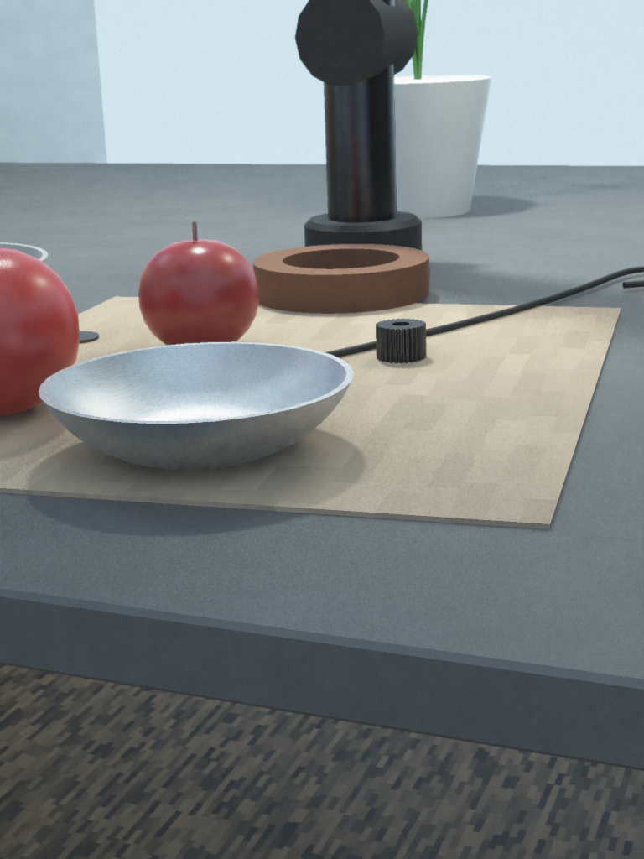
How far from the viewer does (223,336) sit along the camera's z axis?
2.356 feet

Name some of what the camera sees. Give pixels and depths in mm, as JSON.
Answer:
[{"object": "gear", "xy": [401, 340], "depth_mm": 696}]

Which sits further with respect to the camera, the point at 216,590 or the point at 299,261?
the point at 299,261

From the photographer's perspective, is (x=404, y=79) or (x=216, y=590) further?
(x=404, y=79)

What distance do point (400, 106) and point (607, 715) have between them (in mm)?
874

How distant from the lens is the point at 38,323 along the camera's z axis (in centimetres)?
59.7

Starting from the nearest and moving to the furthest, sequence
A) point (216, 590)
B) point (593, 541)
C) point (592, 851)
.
point (216, 590) → point (593, 541) → point (592, 851)

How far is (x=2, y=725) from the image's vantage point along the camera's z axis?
5.833ft

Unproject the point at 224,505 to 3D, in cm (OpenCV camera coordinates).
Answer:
(-3.7, 2.9, 50.6)

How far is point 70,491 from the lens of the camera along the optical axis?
1.719 feet

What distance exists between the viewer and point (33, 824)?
5.098 ft

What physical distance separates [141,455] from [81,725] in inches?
52.34

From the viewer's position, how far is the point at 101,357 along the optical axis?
60.4 centimetres

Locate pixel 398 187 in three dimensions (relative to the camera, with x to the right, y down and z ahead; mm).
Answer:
(69, -216, 1201)

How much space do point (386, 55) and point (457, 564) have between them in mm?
556

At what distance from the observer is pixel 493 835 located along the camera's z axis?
150.1 cm

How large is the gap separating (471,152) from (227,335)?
0.56 metres

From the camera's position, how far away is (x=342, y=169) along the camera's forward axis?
95.0 cm
